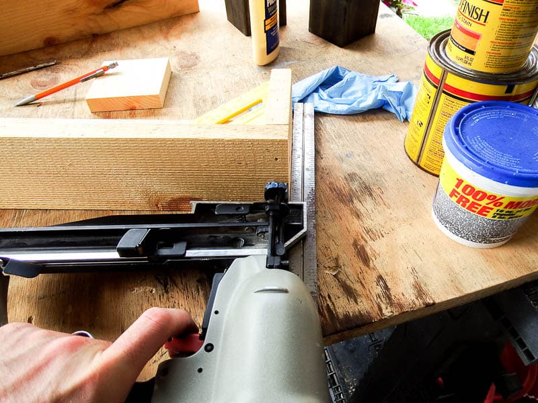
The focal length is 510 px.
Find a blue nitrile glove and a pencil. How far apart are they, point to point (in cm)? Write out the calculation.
Blue nitrile glove: at (354, 93), depth ≈ 61.3 cm
Pencil: at (67, 83), depth ≈ 62.7 cm
Offset in the image plane ≈ 34.8 cm
Depth offset = 62.7 - 61.3 = 1.4 cm
Distance = sqrt(offset in the image plane^2 + depth offset^2) = sqrt(34.8^2 + 1.4^2) = 34.8 cm
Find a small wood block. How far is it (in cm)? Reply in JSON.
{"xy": [130, 86], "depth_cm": 59.5}
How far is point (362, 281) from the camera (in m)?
0.44
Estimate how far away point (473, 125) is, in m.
0.43
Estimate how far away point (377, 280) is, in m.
0.44
